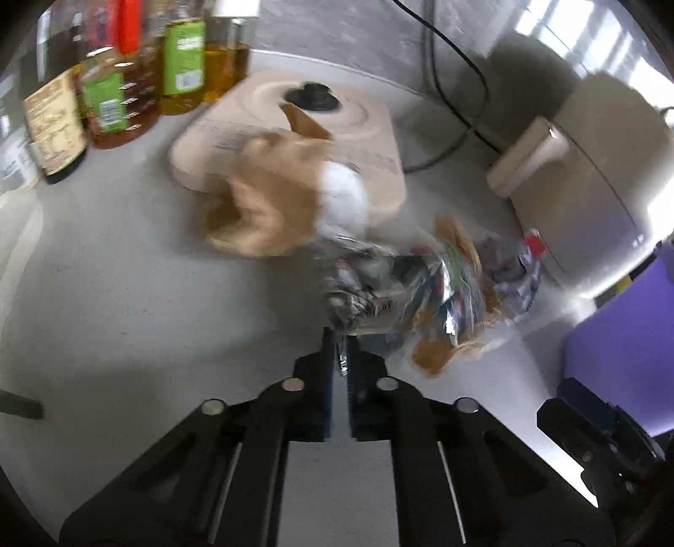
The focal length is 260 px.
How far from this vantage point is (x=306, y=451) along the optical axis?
4.00 inches

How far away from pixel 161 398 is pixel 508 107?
0.47 meters

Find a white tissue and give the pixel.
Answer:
(341, 198)

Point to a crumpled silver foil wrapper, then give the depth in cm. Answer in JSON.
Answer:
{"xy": [379, 282], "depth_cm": 11.1}

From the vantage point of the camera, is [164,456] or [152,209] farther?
[152,209]

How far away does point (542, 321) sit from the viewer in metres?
0.20

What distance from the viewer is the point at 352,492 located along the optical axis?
0.09 meters

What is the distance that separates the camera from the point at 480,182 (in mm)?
289

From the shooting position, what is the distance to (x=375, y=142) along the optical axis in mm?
202

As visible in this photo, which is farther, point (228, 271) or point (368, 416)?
point (228, 271)

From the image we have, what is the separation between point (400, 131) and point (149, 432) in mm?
374

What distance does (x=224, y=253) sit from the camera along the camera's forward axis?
0.468ft

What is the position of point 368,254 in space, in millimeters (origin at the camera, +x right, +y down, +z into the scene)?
(15, -7, 119)

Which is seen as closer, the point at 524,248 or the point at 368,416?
the point at 368,416

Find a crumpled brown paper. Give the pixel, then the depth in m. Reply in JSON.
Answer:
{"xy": [270, 211], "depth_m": 0.116}

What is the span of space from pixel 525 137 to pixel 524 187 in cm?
7.9

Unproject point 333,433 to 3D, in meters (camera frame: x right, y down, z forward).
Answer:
(-0.001, 0.081, 0.110)

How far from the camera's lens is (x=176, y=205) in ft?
0.49

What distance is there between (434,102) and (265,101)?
0.22 metres

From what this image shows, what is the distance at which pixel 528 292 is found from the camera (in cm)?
14.1
